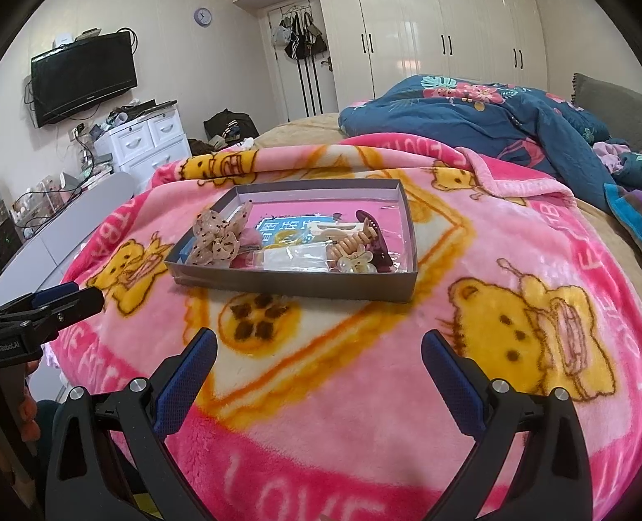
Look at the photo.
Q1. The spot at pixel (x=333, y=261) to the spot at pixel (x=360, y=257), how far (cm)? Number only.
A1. 3

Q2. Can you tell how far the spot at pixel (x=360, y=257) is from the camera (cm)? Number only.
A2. 26

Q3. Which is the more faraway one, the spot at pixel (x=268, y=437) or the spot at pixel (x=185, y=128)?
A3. spot at pixel (x=185, y=128)

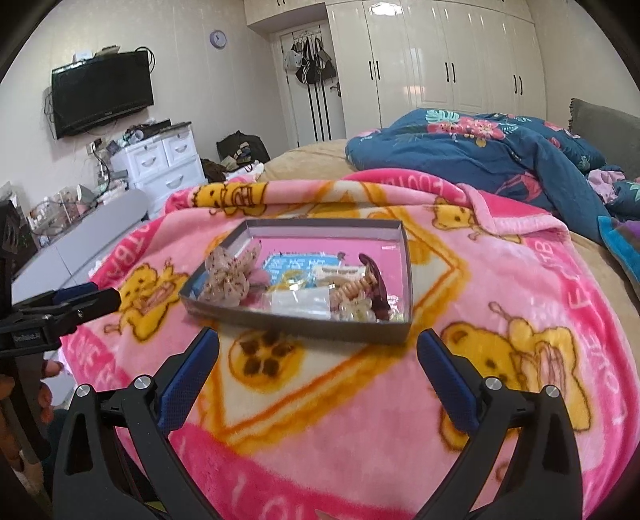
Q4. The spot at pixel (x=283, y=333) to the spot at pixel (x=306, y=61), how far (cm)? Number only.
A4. 343

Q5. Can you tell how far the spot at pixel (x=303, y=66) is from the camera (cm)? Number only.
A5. 245

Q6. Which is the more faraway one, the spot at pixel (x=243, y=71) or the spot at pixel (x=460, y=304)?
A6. spot at pixel (x=243, y=71)

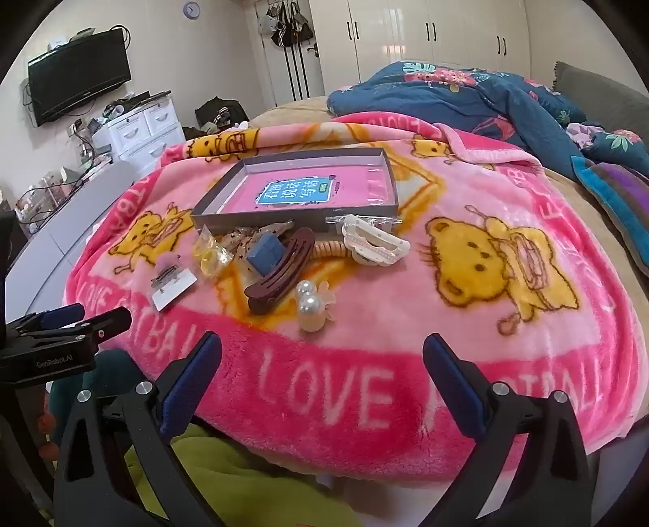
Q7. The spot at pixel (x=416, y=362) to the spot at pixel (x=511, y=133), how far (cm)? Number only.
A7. 71

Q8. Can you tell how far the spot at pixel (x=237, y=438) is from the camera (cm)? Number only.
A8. 18

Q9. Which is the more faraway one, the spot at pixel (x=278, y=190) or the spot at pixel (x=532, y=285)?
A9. spot at pixel (x=278, y=190)

